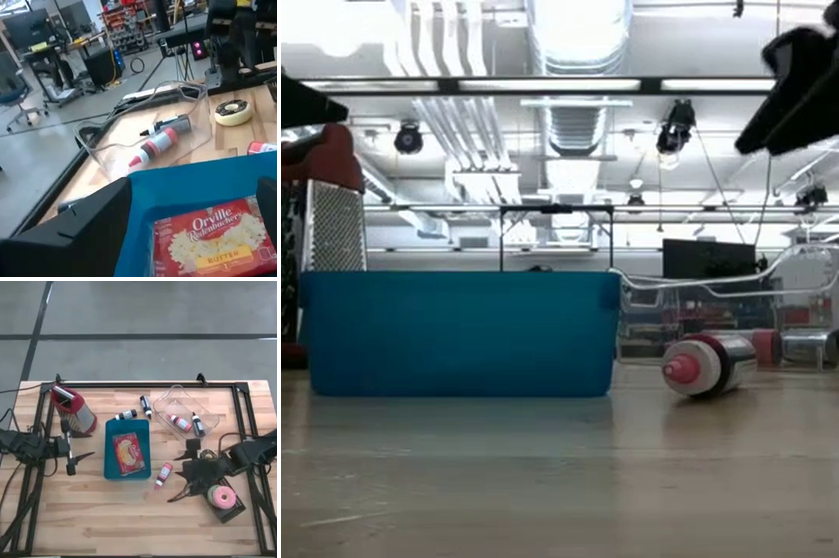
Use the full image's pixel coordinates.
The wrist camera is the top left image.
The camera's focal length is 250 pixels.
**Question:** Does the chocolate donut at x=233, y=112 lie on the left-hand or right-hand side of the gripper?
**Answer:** Right

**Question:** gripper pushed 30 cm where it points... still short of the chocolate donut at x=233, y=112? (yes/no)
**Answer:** Yes

